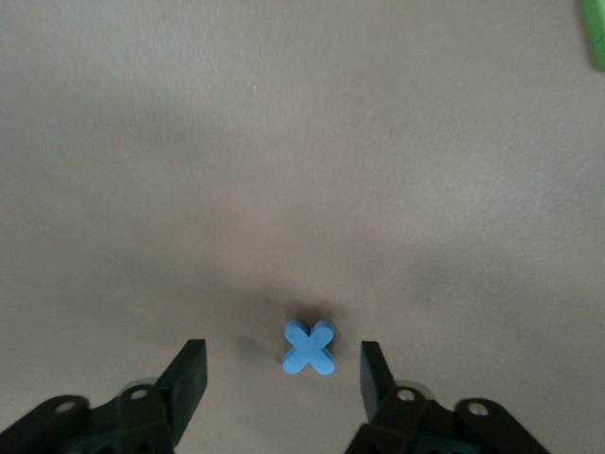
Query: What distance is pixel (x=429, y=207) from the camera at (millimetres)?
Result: Looks like 163 millimetres.
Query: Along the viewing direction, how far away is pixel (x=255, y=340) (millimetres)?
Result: That's 176 millimetres.
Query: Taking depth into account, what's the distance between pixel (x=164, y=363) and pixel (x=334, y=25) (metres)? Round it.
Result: It comes to 0.17 metres.
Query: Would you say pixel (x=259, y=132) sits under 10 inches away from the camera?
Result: Yes
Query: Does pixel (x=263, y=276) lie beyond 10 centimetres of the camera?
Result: Yes
